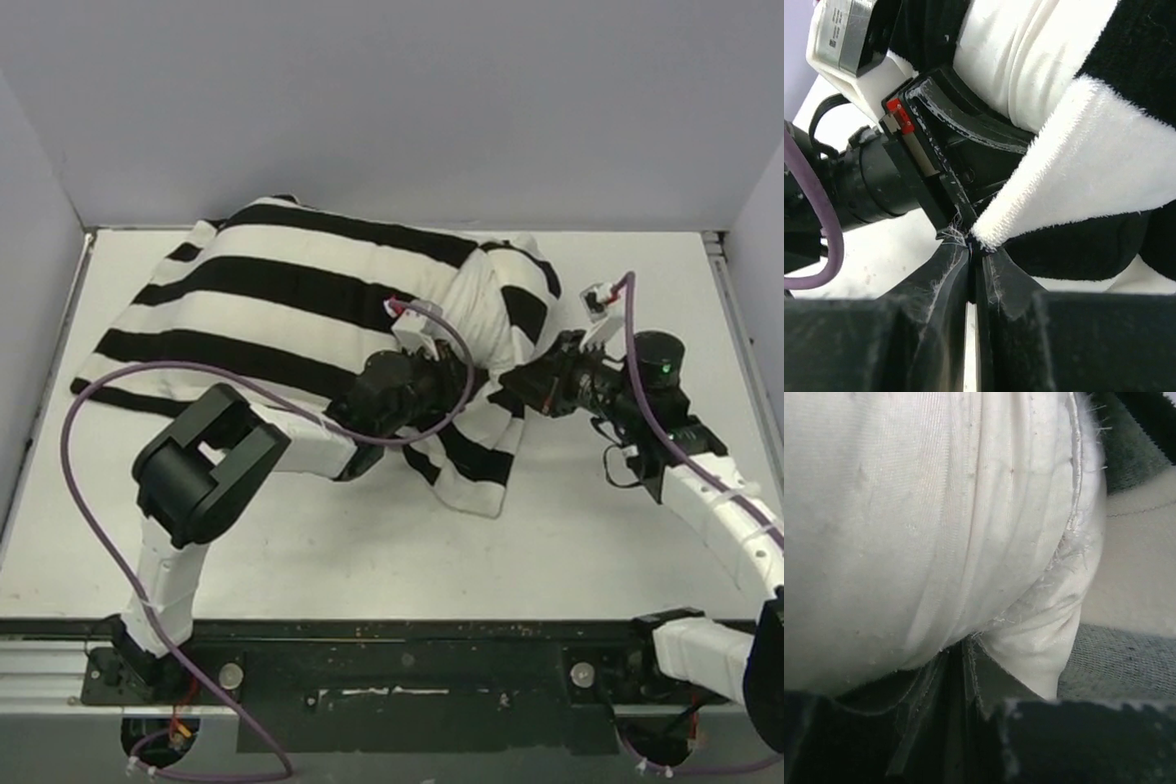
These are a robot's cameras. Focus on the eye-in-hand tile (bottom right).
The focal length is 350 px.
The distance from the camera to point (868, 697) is 7.1 cm.
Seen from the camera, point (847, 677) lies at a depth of 8.2 cm.
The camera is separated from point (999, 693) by 7.5 cm.
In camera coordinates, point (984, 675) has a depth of 8.7 cm.
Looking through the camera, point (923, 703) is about 7.9 cm away.
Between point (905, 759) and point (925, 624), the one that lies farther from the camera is point (925, 624).
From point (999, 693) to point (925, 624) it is 2.5 cm.
